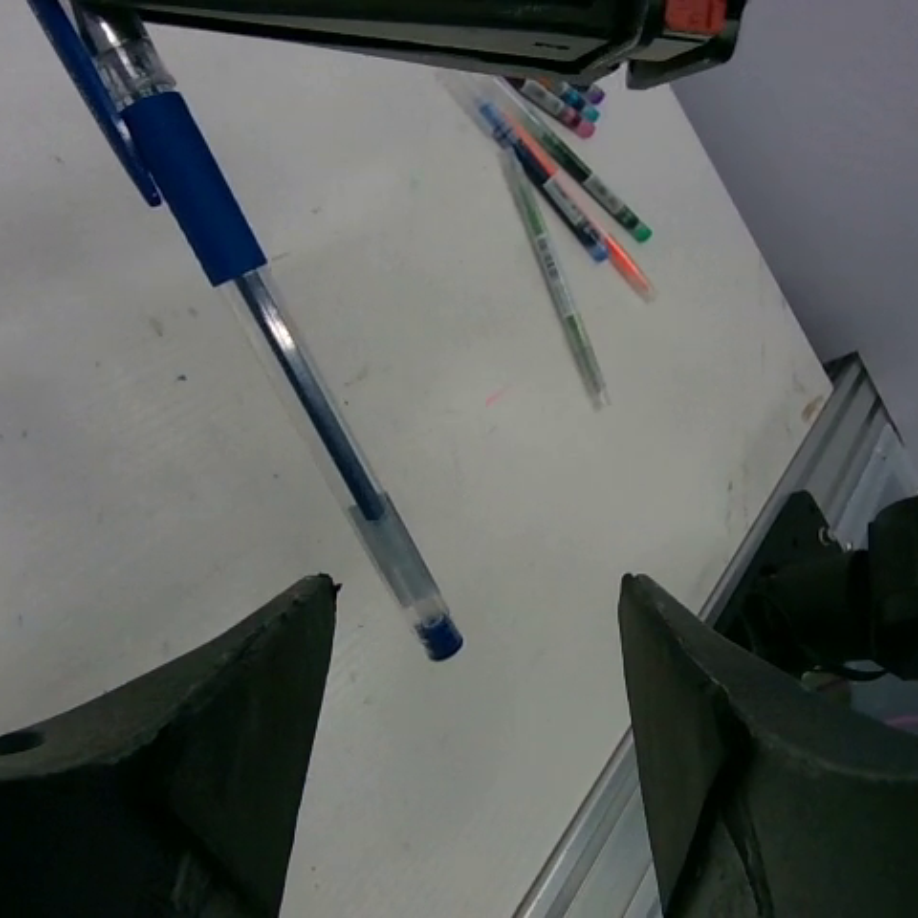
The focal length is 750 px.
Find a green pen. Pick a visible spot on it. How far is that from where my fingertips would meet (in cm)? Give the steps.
Where the fingertips would meet: pixel (487, 588), depth: about 14.8 cm
Green pen: pixel (526, 205), depth: about 41.7 cm
Forward = object depth - fingertip depth = 41.7 - 14.8 = 26.9 cm
Right of the fingertips: about 0.7 cm
Down from the fingertips: about -17.0 cm
Total distance = sqrt(forward^2 + right^2 + down^2) = sqrt(26.9^2 + 0.7^2 + (-17.0)^2) = 31.8 cm
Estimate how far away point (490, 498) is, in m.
0.35
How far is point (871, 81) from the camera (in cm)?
54.4
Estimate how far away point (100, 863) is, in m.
0.06
